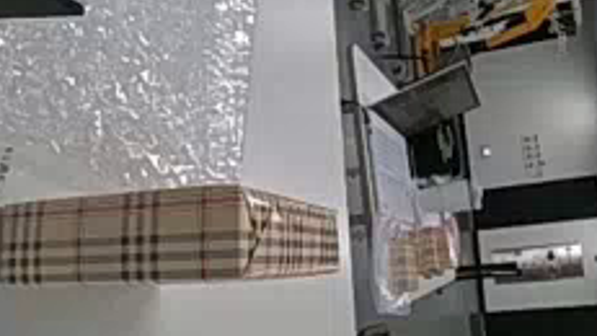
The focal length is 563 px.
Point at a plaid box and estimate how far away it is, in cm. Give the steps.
Location: (135, 236)
Edge pixels: (164, 190), (168, 282)
Apparent span = sqrt((168 - 164)^2 + (282 - 190)^2) = 92 px
Actual span ≈ 3.2 cm
Depth = focal length * actual span / apparent span = 563 * 3.2 / 92 = 19.6 cm
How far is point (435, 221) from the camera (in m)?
1.754
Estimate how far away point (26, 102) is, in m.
0.229
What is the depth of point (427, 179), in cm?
171.8
